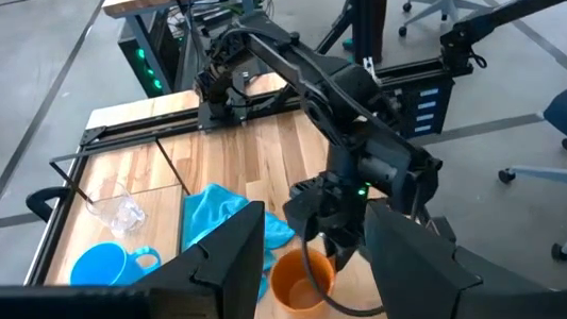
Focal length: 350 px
(1) i need the depth for point (472,103)
Roughly is fine. Answer in a sentence.
Solution: The distance from the camera to point (472,103) is 208 cm.
(2) what is distance of point (135,186) to the camera
Roughly is fine. Answer in a sentence.
Solution: The depth at point (135,186) is 80 cm.
(3) What's the z-distance of point (174,24) from the camera? Roughly is fine. Answer in a sentence.
Solution: Point (174,24) is at a depth of 241 cm.
(4) What's the straight distance from point (135,186) over to point (194,197)? Roughly is fine. Answer in a sentence.
Solution: The direct distance between point (135,186) and point (194,197) works out to 17 cm.
